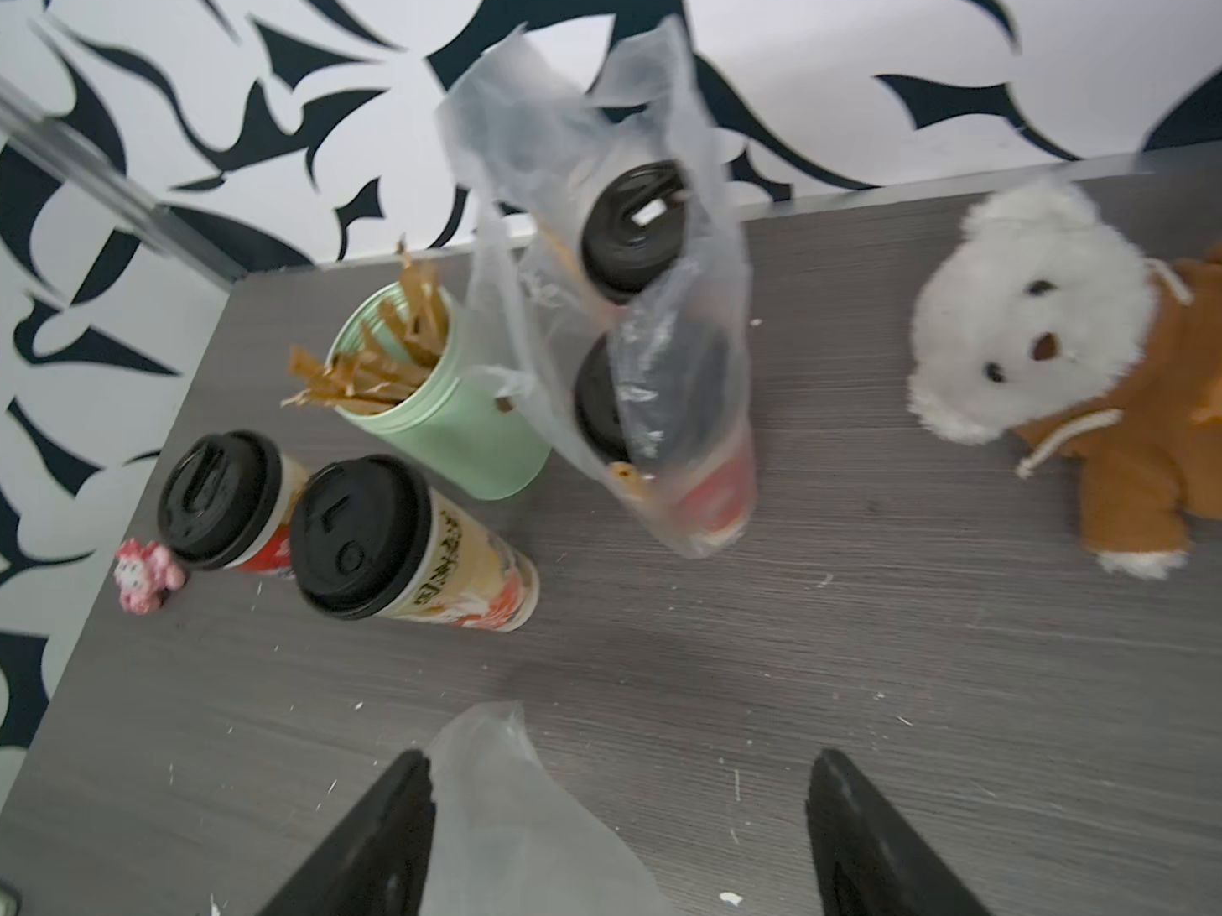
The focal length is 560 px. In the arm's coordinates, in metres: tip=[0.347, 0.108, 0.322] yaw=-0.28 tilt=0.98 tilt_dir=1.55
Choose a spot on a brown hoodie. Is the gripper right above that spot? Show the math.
Brown hoodie: pixel (1197, 342)
Where the gripper would land: (802, 767)
Gap right in the picture ≈ 0.226 m
Gap up in the picture ≈ 0.184 m
Picture right, in the arm's axes = (cos(yaw), sin(yaw)) = (cos(-0.28), sin(-0.28)) = (0.961, -0.276)
Picture up, in the arm's axes = (-sin(yaw), cos(yaw)) = (0.276, 0.961)
Move = gap right * picture right + gap up * picture up = 0.226 * (0.961, -0.276) + 0.184 * (0.276, 0.961) = (0.268, 0.114) m
New position = tip + move = (0.347, 0.108) + (0.268, 0.114) = (0.615, 0.222) m
Distance to move = sqrt(0.268^2 + 0.114^2) = 0.291 m
Lined up (within 0.02 m)? 0.291 >= 0.02, so no
